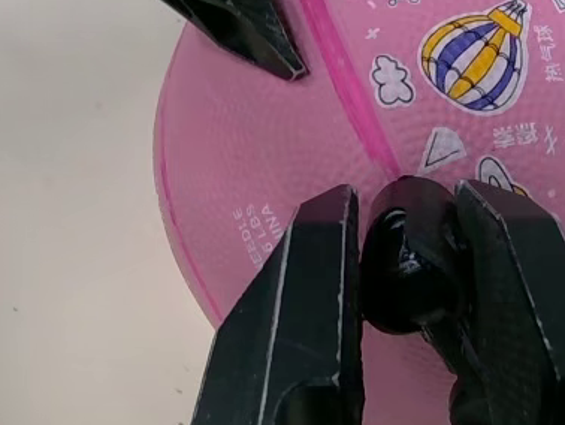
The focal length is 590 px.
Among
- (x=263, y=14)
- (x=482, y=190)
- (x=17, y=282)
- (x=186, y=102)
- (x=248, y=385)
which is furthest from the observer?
(x=17, y=282)

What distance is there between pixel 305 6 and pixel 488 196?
5.9 centimetres

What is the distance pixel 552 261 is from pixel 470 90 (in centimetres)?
4.8

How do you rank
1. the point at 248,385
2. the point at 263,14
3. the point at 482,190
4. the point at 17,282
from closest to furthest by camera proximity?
the point at 248,385 < the point at 482,190 < the point at 263,14 < the point at 17,282

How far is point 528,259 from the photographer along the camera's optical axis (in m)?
0.07

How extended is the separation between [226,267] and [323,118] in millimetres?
43

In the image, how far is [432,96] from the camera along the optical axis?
10.7cm

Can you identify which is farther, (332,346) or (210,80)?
(210,80)

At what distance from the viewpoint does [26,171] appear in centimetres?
26.3

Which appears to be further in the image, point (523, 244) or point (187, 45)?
point (187, 45)

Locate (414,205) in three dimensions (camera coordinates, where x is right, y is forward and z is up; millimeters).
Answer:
(21, 92, 1)

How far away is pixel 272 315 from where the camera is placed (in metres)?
0.07

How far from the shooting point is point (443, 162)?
0.11 meters

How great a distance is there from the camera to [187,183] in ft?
0.46

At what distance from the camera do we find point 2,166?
263 millimetres

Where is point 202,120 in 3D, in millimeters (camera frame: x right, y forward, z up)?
(-18, 137, 21)

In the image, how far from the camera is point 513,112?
0.352ft

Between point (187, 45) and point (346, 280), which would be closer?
point (346, 280)

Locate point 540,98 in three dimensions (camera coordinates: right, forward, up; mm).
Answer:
(50, 108, 22)

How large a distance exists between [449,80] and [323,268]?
54mm

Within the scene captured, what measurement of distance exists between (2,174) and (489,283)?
0.24 metres

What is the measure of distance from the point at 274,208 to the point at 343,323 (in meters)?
0.06

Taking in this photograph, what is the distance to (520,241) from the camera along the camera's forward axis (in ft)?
0.24
